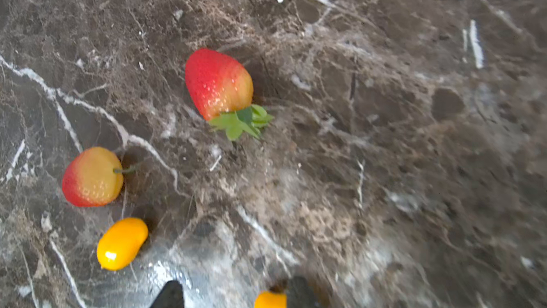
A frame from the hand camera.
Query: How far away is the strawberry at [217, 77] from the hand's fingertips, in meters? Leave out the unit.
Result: 0.115
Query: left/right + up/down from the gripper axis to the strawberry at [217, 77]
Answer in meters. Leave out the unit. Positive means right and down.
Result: [-0.009, -0.040]
